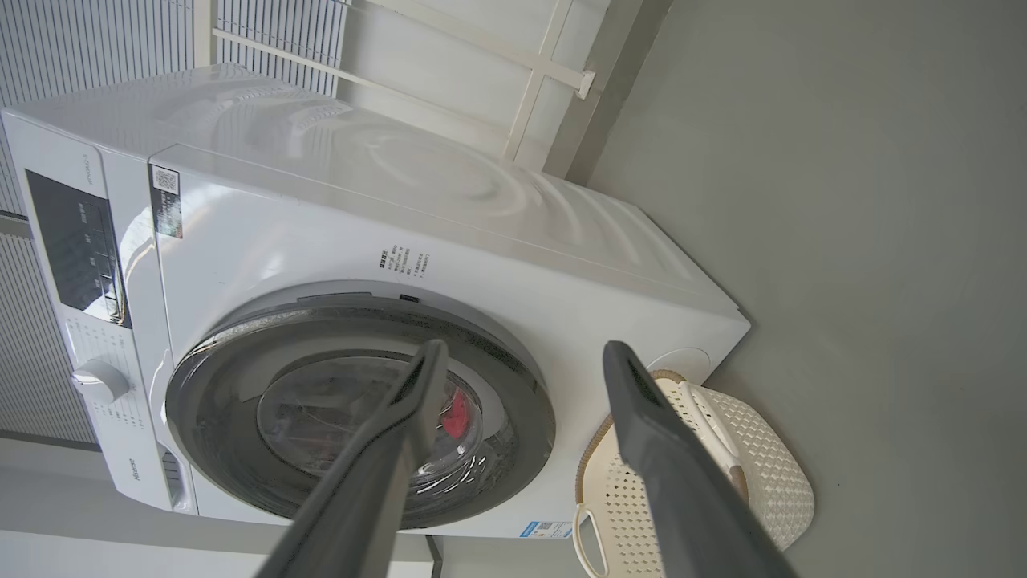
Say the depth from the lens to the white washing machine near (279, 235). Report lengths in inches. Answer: 15.2 in
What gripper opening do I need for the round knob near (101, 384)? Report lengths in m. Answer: 0.055 m
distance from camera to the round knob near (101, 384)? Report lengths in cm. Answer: 45.7 cm
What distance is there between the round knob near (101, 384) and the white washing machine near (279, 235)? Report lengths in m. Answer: 0.320 m
